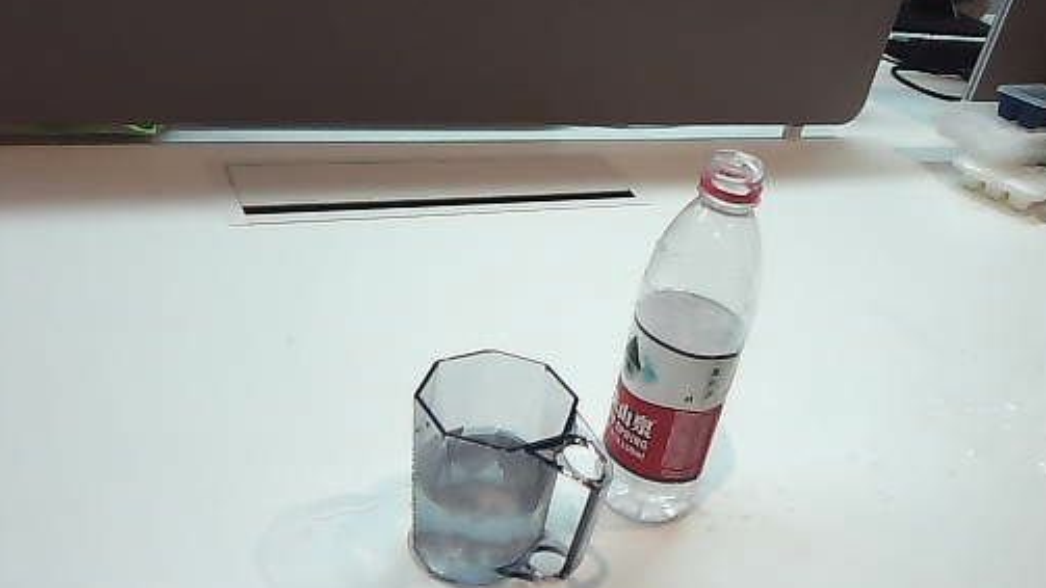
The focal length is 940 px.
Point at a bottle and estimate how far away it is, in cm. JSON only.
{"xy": [701, 277], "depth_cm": 48.8}
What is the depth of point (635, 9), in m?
0.979
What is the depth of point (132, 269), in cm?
68.5
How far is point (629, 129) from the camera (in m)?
1.132
